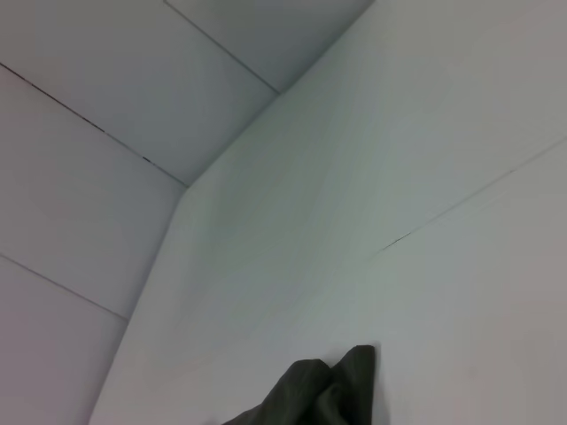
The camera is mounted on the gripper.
What distance separates the shirt at pixel (323, 393) from the camera in cm?
40.0 cm

The point at (26, 102) or the point at (200, 274): which one is nearer the camera?
the point at (200, 274)

Does the point at (89, 356) appear deeper in the image than the point at (174, 158)? (yes/no)
no

